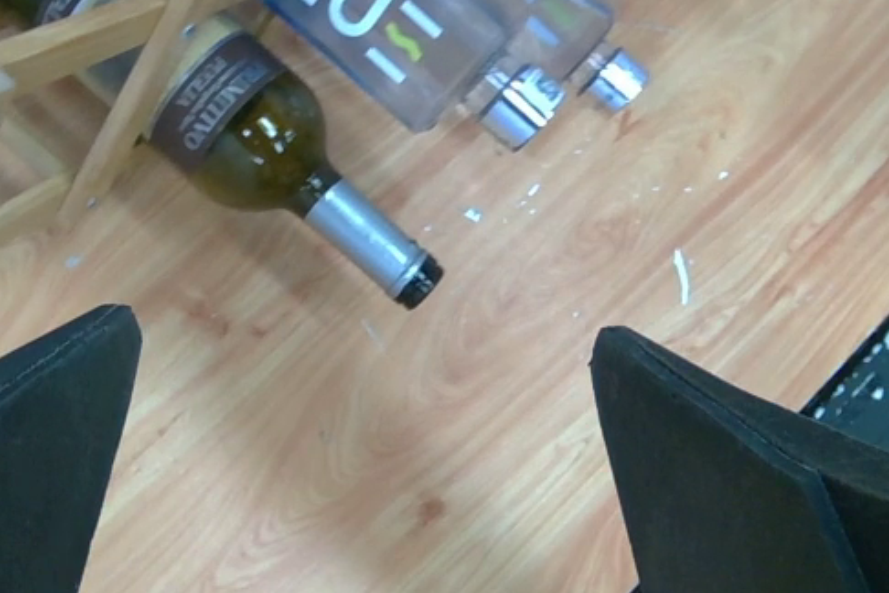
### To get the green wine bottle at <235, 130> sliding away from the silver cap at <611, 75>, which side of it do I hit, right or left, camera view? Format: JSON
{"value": "right"}

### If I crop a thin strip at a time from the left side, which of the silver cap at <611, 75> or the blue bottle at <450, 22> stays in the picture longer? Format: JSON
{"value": "the silver cap"}

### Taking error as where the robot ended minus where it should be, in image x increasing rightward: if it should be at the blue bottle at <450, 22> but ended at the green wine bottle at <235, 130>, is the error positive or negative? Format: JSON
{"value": "negative"}

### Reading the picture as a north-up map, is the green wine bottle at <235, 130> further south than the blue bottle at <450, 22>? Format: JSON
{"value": "yes"}

